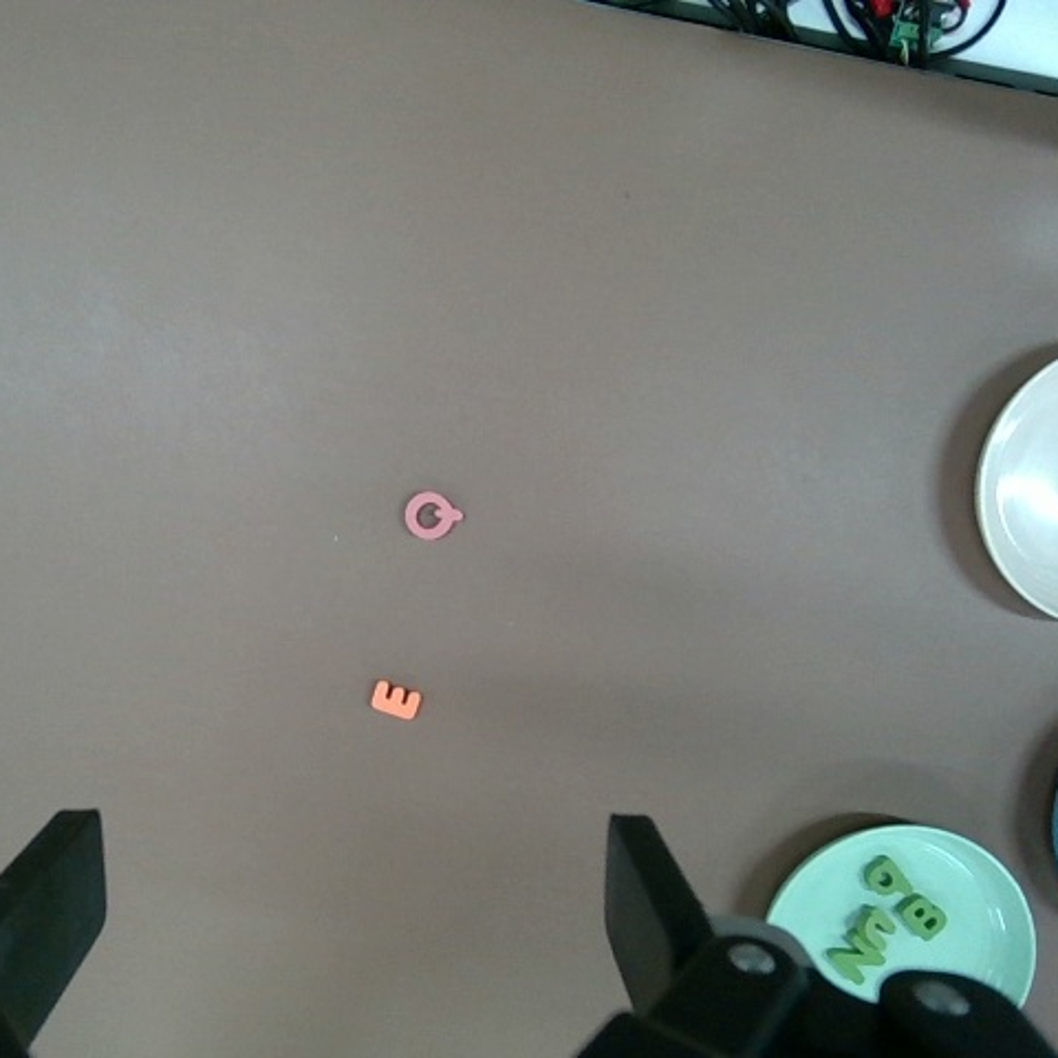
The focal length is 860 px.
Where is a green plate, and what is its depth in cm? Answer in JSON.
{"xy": [988, 953], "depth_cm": 62.0}
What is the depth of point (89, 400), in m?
0.585
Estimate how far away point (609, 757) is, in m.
0.614
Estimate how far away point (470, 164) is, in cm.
57.2
